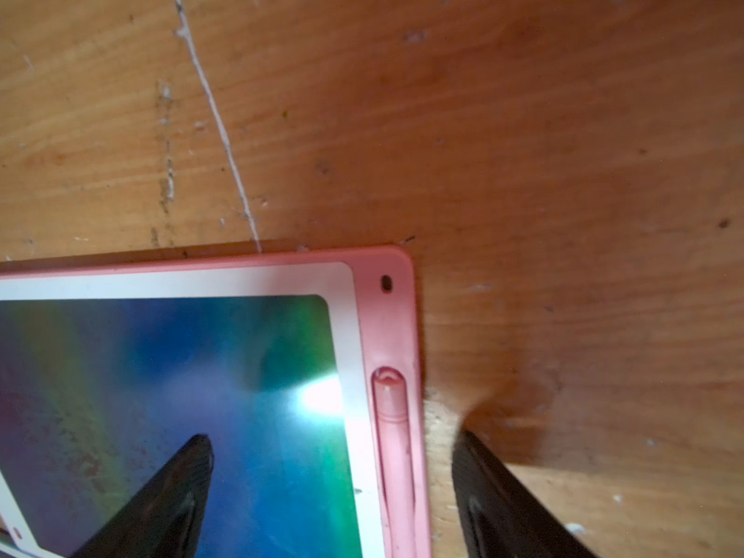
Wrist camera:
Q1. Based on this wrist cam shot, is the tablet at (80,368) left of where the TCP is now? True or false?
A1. True

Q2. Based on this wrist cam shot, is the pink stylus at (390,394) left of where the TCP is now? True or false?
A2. False

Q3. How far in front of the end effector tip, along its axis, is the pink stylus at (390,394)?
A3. Around 0.7 centimeters

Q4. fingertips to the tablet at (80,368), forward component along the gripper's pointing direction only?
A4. Around 4.1 centimeters

